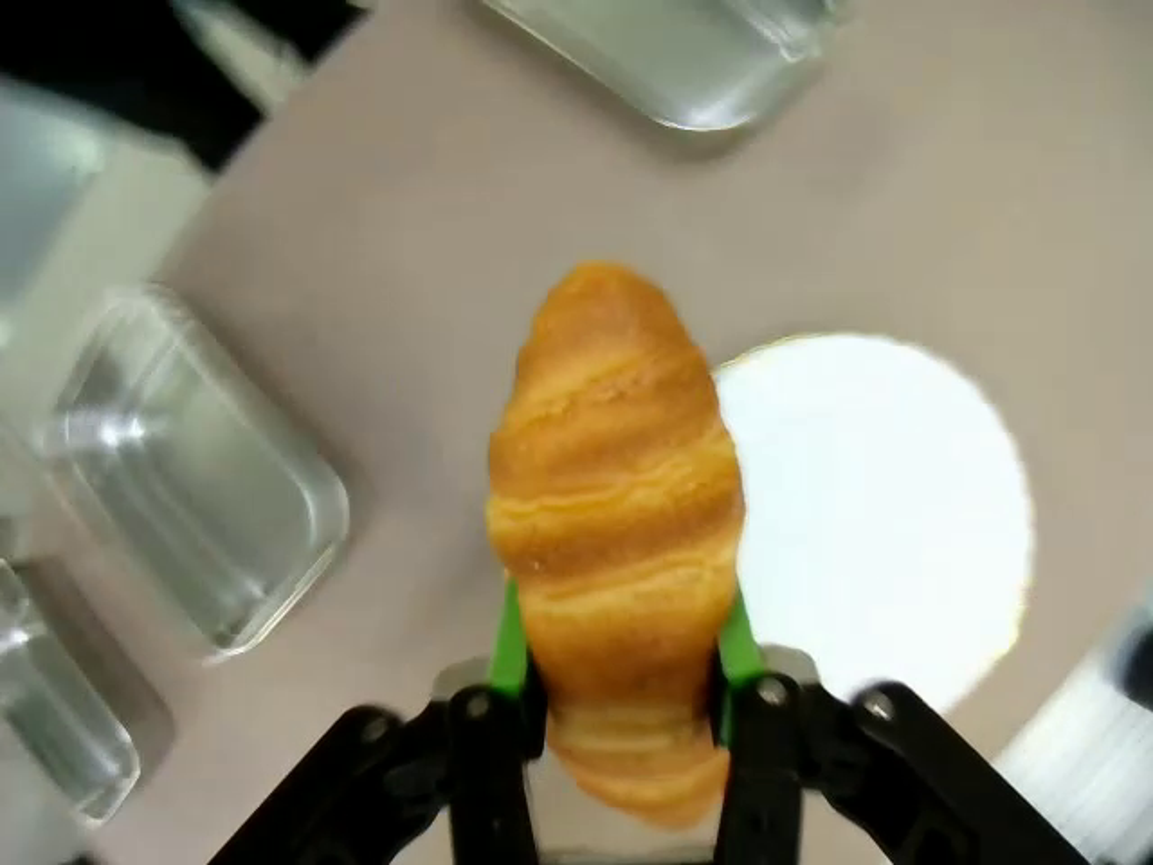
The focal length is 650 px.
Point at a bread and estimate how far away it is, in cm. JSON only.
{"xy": [617, 474], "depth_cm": 11.4}
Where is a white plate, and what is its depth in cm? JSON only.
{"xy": [890, 514], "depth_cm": 31.8}
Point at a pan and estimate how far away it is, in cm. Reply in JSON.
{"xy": [188, 478], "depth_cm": 34.3}
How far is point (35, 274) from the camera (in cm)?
129.5
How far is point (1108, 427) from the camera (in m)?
0.311
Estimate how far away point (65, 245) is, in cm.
128.4
